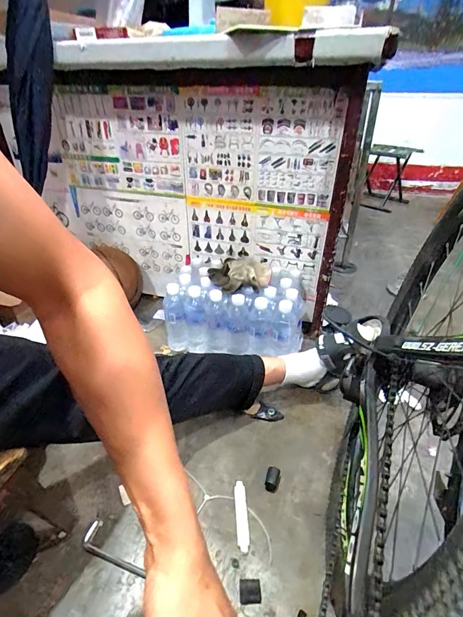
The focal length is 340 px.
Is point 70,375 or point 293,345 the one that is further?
point 293,345

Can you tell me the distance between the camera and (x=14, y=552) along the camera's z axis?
601mm

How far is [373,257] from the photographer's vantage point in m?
1.487

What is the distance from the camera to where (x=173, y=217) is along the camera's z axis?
3.529 ft

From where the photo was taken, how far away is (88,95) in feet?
3.121

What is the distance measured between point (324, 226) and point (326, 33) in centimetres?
43.1

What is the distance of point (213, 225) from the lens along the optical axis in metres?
1.050

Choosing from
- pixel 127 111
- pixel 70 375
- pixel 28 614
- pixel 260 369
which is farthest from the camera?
pixel 127 111

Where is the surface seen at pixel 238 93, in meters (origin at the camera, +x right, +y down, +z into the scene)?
(0.018, -0.527, 0.835)

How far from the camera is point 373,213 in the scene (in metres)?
2.255

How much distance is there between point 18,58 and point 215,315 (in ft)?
2.498

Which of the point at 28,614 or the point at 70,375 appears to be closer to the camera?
the point at 70,375

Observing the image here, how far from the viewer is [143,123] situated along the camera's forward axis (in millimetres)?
940

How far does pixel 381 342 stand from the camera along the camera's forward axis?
16.96 inches

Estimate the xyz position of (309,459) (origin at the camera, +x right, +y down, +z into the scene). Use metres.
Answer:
(0.169, 0.328, 0.739)

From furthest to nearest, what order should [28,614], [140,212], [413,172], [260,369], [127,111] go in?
1. [413,172]
2. [140,212]
3. [127,111]
4. [260,369]
5. [28,614]

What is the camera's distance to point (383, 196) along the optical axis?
8.485 ft

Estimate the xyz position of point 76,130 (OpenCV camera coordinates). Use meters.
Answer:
(-0.462, -0.531, 1.013)

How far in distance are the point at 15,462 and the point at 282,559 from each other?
451mm

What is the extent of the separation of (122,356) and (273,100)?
2.513 ft

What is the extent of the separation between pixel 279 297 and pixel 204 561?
2.258 ft

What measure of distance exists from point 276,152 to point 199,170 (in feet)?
0.741

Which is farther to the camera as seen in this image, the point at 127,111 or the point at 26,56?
the point at 127,111
